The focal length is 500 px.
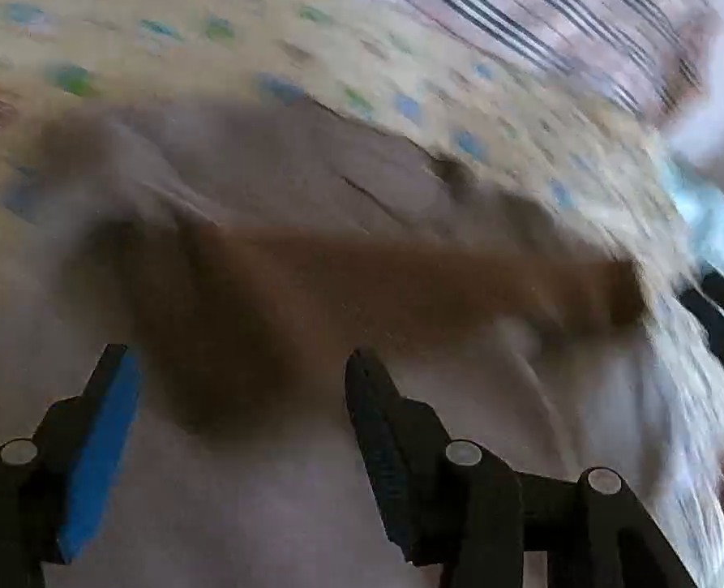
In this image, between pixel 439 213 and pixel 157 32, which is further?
pixel 439 213

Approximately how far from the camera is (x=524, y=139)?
1.607 ft

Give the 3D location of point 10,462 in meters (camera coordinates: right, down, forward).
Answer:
(-0.055, 0.030, 0.064)

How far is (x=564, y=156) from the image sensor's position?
1.712ft

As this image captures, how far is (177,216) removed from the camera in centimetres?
20.6

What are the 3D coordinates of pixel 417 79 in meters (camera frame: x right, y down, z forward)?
(0.056, -0.187, 0.417)

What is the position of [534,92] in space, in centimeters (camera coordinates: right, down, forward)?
(22.5, -23.5, 56.0)

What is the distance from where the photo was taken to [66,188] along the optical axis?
0.184 meters

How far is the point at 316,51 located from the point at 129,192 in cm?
20.2

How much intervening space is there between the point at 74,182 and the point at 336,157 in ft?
0.505

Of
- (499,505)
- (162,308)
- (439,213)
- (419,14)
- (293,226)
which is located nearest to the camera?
(499,505)

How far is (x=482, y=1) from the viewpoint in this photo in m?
0.464

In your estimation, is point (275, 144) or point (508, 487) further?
point (275, 144)

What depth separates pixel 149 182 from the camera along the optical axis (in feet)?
0.681

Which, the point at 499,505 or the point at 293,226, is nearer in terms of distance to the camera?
the point at 499,505

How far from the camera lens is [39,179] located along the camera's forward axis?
0.604 feet

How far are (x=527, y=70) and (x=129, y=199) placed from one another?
532 mm

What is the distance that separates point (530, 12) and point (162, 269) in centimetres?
51.3

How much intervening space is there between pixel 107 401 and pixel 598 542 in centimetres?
9.1

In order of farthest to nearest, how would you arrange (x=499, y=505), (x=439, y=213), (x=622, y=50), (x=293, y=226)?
(x=622, y=50), (x=439, y=213), (x=293, y=226), (x=499, y=505)

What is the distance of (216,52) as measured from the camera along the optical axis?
0.279m

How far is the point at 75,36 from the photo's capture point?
22.1 cm
